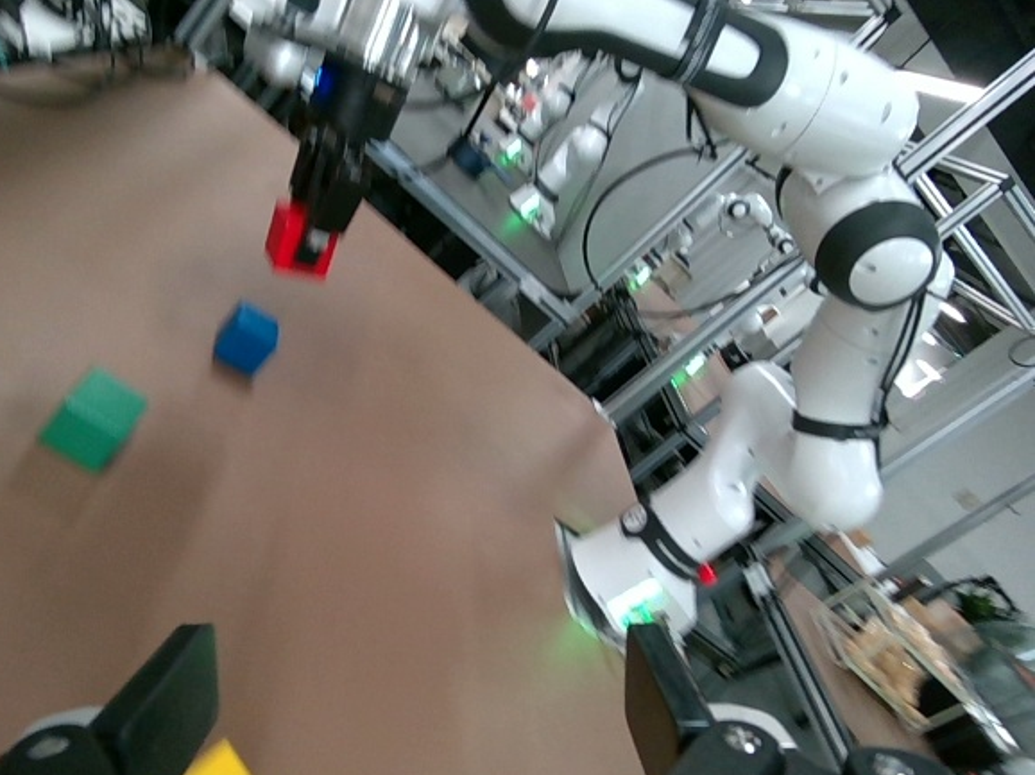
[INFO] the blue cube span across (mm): 59
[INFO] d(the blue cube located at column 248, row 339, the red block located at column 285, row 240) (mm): 167
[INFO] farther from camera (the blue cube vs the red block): blue cube
